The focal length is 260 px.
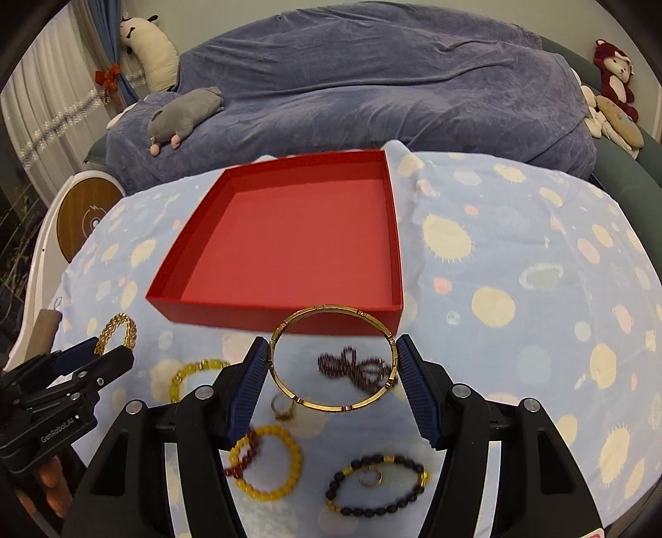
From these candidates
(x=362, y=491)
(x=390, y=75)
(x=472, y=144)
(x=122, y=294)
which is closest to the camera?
(x=362, y=491)

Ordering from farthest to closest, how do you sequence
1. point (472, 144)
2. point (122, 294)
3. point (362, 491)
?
point (472, 144) > point (122, 294) > point (362, 491)

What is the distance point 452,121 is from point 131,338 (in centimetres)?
93.3

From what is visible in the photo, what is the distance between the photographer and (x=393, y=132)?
2.347 ft

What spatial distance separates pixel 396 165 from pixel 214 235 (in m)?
0.285

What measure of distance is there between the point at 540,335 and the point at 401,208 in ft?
0.708

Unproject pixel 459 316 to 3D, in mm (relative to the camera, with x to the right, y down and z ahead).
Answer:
(113, 34, 208)

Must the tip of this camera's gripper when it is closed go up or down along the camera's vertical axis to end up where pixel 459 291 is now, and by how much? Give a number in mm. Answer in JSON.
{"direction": "up", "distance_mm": 24}

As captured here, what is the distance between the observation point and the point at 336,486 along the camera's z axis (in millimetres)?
139

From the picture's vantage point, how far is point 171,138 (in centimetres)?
83.2

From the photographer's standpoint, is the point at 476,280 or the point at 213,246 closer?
the point at 476,280

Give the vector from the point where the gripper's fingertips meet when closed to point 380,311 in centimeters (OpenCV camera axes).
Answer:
(3.1, -1.4, 4.2)

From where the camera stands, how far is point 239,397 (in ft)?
0.232

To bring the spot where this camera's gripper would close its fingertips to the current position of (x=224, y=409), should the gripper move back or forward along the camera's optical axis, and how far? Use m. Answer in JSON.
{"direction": "back", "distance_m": 0.065}

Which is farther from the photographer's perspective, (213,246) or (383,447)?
(213,246)

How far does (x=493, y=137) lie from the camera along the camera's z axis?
0.642m

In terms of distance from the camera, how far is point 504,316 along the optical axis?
199mm

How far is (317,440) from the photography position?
165 millimetres

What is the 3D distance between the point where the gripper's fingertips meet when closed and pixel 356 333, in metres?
0.081

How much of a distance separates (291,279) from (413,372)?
18.9 cm

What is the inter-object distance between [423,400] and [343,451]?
0.404 ft

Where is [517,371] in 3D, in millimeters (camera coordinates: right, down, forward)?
(158, 79, 166)

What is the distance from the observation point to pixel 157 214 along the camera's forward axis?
0.403 metres

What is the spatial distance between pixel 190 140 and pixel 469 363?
115.8 centimetres

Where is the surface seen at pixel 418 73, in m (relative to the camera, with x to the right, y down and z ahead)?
(0.379, -0.901, 0.816)

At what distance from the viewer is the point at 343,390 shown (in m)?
0.187

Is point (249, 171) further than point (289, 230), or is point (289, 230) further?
point (249, 171)
